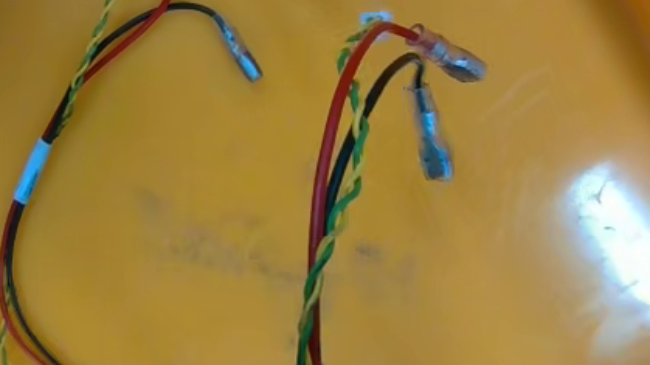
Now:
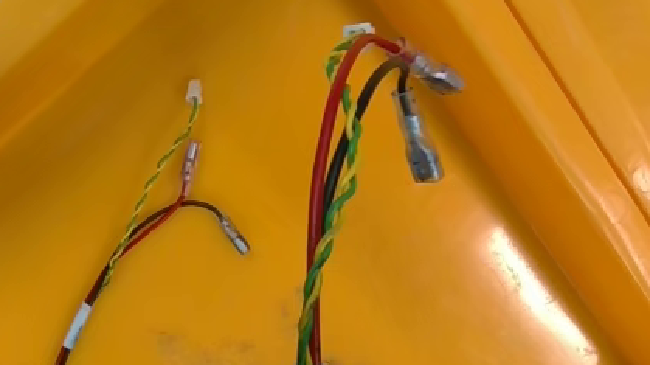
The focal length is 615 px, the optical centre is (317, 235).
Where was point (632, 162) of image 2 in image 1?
out of view
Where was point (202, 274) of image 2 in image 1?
[197, 110]
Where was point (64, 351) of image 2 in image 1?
[16, 207]
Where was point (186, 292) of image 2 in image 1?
[175, 135]
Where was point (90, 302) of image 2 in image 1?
[49, 139]
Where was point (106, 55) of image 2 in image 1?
out of view
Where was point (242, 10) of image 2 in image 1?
out of view
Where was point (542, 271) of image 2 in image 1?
out of view
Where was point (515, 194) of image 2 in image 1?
out of view
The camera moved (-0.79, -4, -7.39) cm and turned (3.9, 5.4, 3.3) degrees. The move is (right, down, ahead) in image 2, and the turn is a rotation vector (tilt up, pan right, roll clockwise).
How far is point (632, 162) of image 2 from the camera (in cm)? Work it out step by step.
In image 1: out of view, so can't triangulate
Depth ≈ 20.1 cm
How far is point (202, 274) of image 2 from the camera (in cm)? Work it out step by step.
In image 1: (197, 110)
Lens distortion: small
Without the rotation = (197, 110) rotated by (-3.9, -5.4, -3.3) degrees = (131, 159)
Shift in y = 159 - 274 = -115 px
Pixels from centre = 159 - 235 = -76 px
Depth = (focal length × move down - pixels from centre × move ahead) / shift = (615 × (-4) - (-76) × (-7.39)) / (-115) = (-2460 - 561.64) / (-115) = -3021.64 / (-115) = 26.3 cm
